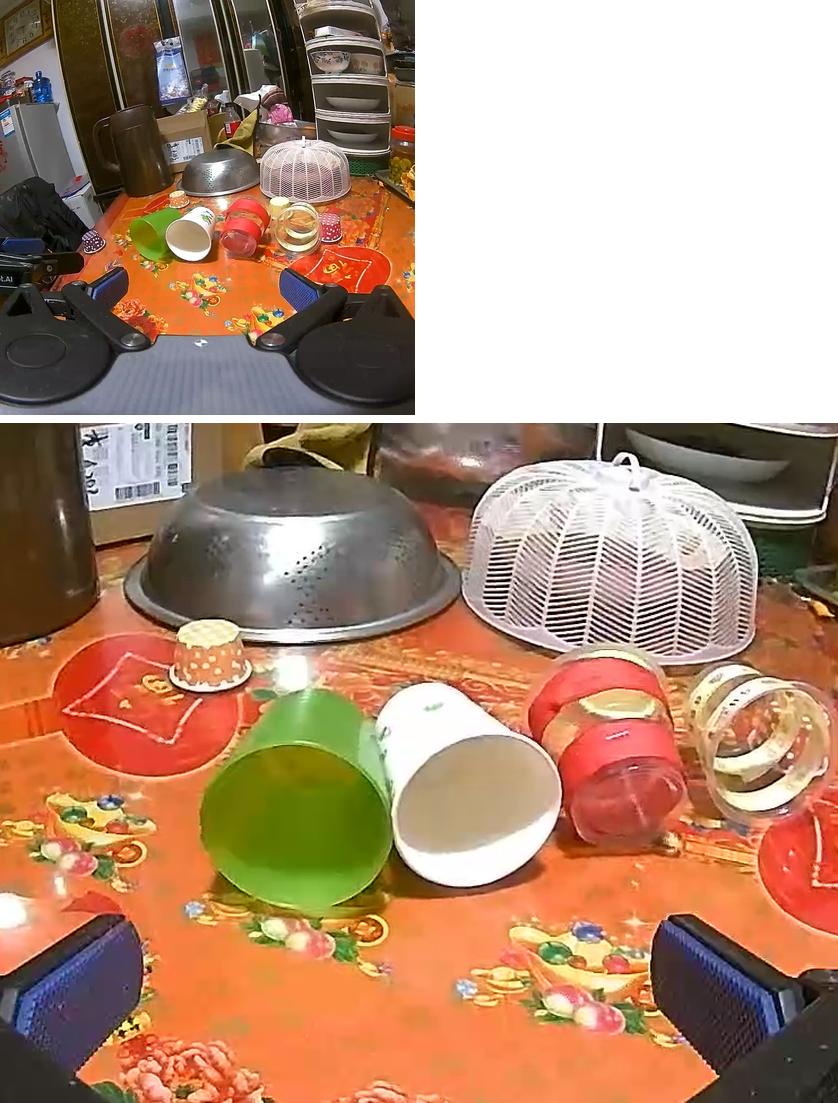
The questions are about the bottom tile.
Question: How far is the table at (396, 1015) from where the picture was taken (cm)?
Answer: 29.4 centimeters

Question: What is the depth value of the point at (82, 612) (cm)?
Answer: 55.9 centimeters

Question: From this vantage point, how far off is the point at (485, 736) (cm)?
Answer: 32.5 centimeters

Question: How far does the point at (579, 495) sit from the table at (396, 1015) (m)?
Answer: 0.389 meters

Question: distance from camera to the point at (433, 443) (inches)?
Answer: 30.0 inches

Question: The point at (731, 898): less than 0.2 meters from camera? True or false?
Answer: False

